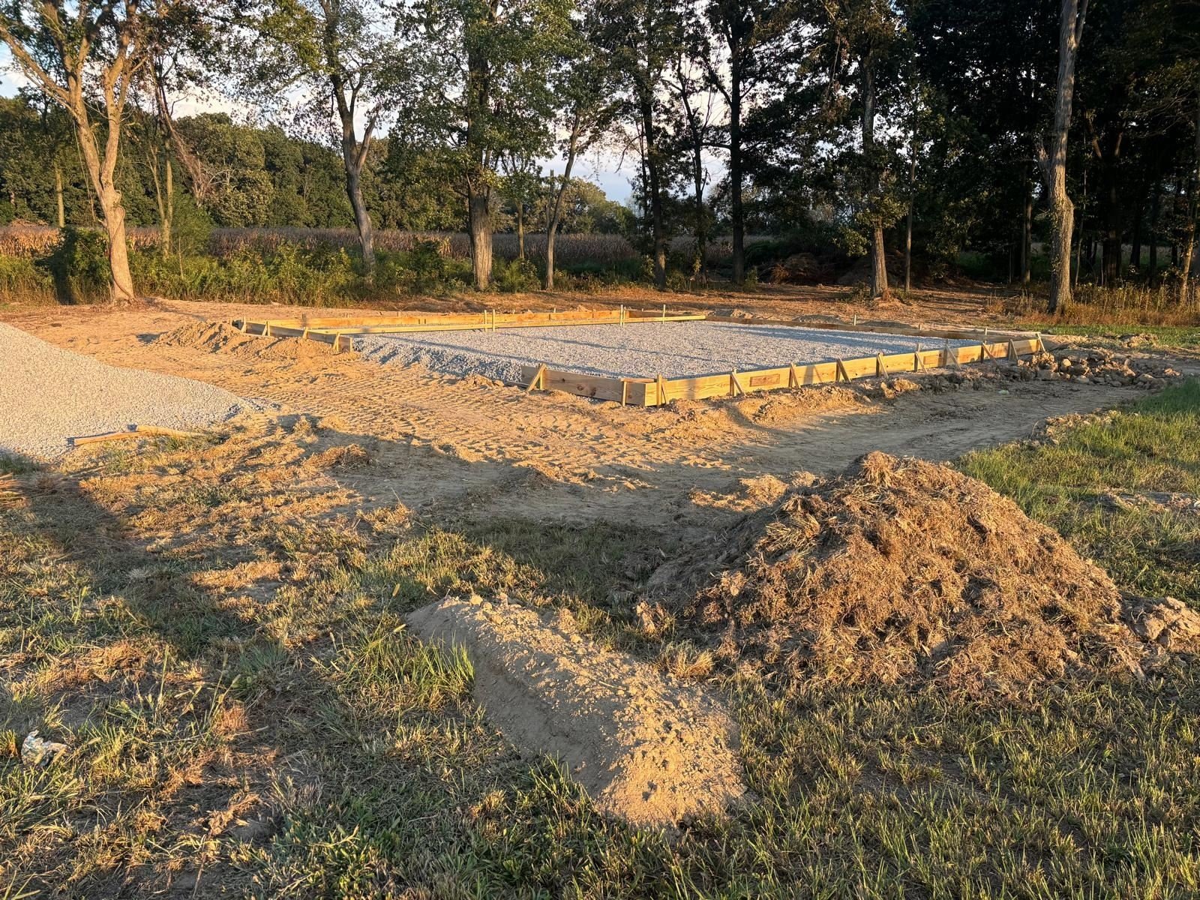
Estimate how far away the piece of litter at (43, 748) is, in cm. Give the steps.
Edges: (21, 748), (66, 748)
Actual span ≈ 14.4 cm
Apparent span = 66 - 21 = 45 px
Focal length ≈ 790 px
Distance from the camera = focal length * actual span / apparent span = 790 * 14.4 / 45 = 252.8 cm
